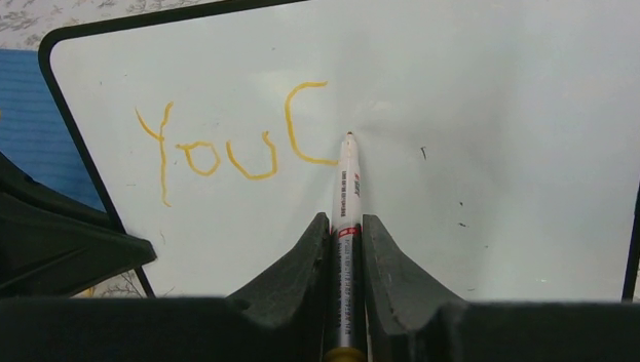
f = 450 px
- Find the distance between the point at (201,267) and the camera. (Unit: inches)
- About 11.2 in.
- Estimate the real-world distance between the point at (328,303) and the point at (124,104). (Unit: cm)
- 18.3 cm or so.
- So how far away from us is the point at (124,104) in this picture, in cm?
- Roughly 24.0 cm from the viewpoint.
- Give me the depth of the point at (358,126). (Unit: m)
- 0.227 m or so.
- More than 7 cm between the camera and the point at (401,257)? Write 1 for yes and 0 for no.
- 1
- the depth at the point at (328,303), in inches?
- The camera is 4.2 in from the point at (328,303).
